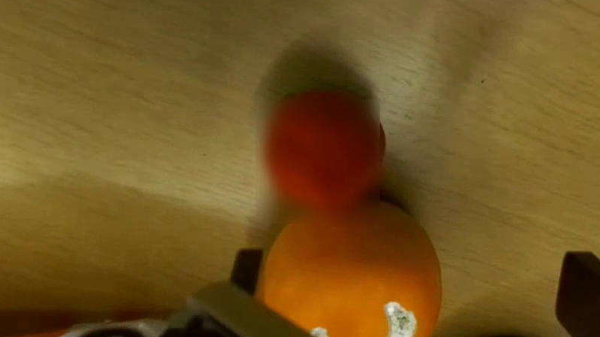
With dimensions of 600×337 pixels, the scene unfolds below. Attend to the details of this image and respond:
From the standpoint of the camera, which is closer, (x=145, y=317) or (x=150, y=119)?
(x=150, y=119)

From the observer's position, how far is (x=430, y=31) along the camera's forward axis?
0.21 meters

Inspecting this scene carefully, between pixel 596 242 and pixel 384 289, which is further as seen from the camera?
pixel 596 242

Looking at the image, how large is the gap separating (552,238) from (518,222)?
2.0 cm

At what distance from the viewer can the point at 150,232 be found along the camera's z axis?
0.859ft

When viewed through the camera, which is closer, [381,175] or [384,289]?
[384,289]

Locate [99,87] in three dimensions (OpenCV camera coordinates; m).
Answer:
(-0.080, -0.032, 0.225)

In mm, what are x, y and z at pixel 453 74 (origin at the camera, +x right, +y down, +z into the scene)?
(60, -37, 217)

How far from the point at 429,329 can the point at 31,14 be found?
0.19 meters

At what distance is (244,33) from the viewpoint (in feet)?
0.69

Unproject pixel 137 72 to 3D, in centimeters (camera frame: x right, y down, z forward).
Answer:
(-6.4, -3.8, 22.1)

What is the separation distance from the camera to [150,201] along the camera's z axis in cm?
25.3

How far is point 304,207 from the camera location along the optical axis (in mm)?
253

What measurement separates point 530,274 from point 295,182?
0.476 ft

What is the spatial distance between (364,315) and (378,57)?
3.89 inches

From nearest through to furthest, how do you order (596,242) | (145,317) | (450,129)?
(450,129)
(596,242)
(145,317)

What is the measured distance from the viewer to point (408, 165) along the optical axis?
239mm

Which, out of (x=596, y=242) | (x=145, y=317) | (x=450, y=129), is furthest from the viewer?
(x=145, y=317)

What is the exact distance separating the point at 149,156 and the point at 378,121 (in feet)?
0.33

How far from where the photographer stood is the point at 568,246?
259 mm

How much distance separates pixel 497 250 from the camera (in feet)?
0.86

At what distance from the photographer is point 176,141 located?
23.6 centimetres

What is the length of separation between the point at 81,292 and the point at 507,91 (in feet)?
0.74
